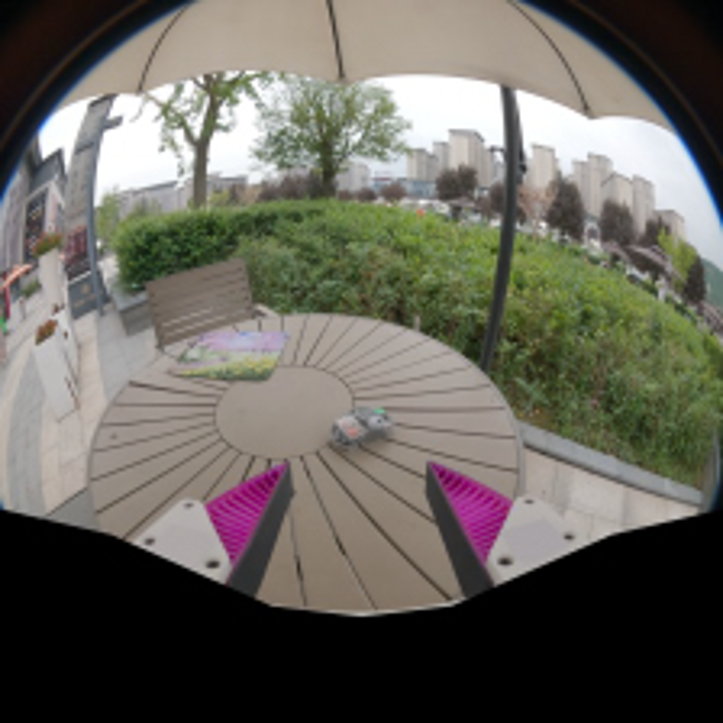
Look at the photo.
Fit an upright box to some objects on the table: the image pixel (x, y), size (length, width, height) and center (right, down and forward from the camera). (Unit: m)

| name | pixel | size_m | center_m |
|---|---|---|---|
| gray toy car | [363, 424] | [0.093, 0.066, 0.029] | [0.003, 0.104, 0.430] |

